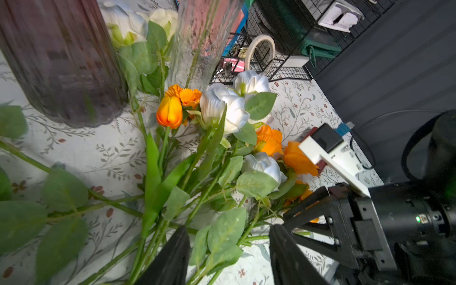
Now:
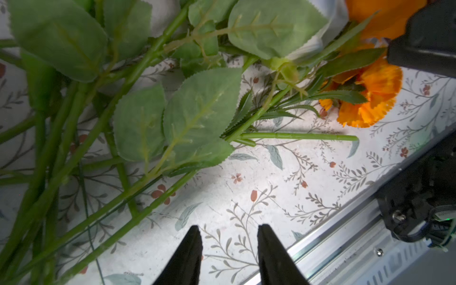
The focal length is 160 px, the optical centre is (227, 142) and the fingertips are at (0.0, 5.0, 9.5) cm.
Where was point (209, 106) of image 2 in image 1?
[231, 227]
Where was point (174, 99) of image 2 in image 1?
[213, 225]
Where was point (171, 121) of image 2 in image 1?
[212, 237]
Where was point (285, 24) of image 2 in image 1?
[261, 184]
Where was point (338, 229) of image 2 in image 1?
out of view
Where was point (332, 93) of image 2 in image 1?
[288, 207]
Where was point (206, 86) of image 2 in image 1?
[230, 217]
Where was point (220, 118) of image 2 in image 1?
[236, 233]
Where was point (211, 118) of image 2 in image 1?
[232, 234]
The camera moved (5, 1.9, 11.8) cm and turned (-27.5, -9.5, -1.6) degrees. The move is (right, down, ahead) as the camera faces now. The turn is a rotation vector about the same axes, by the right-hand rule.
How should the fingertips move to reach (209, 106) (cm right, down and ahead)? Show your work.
Same point in image 1: (231, 227)
Lens distortion: small
Without the rotation = (231, 227) rotated by (27.5, 9.5, 1.6) degrees = (255, 144)
Disparity in x = 255 - 209 = 46 px
Pixels from centre = 255 - 227 = 28 px
Depth = (focal length × move right - pixels from centre × move ahead) / disparity = (160 × 5 - 28 × 11.8) / 46 = (800 - 330.4) / 46 = 469.6 / 46 = 10.2 cm
Right of the camera ≈ -1.1 cm
Down from the camera ≈ -2.1 cm
From the fingertips = (right, down, depth) - fingertips = (-1.1, -2.1, 10.2) - (0.0, 5.0, 9.5) = (-1.1, -7.1, 0.7) cm
Between the fingers? no
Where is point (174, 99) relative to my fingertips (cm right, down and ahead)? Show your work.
Same point in image 1: (213, 225)
Lens distortion: small
Without the rotation = (213, 225) rotated by (27.5, 9.5, 1.6) degrees = (239, 142)
Disparity in x = 239 - 174 = 65 px
Pixels from centre = 239 - 227 = 12 px
Depth = (focal length × move right - pixels from centre × move ahead) / disparity = (160 × 5 - 12 × 11.8) / 65 = (800 - 141.6) / 65 = 658.4 / 65 = 10.1 cm
Right of the camera ≈ -3.4 cm
Down from the camera ≈ -2.5 cm
From the fingertips = (right, down, depth) - fingertips = (-3.4, -2.5, 10.1) - (0.0, 5.0, 9.5) = (-3.4, -7.5, 0.6) cm
Between the fingers? no
